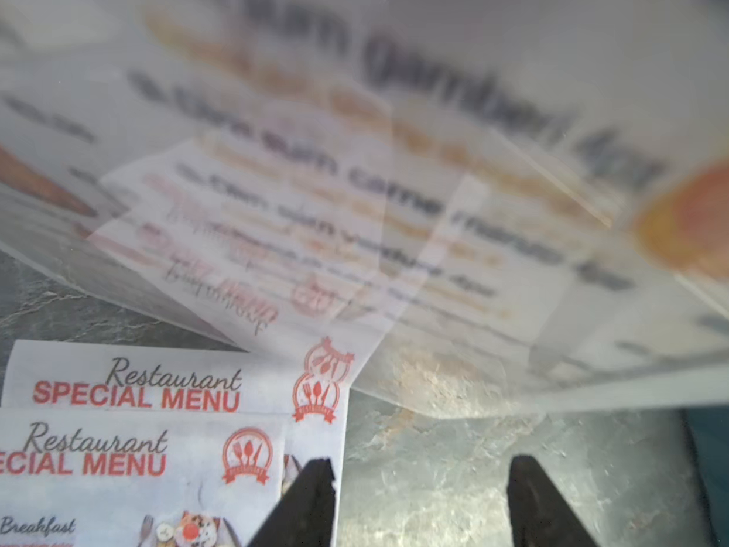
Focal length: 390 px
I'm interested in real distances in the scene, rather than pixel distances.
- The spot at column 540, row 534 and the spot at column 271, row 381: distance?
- 14 cm
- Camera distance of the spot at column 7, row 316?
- 19 cm
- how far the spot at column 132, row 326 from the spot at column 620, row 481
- 24 cm
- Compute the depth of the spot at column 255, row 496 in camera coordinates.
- 18 cm
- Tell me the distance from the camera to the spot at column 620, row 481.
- 19 cm
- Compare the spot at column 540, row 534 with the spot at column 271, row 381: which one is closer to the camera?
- the spot at column 540, row 534
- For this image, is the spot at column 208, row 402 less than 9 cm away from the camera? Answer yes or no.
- no
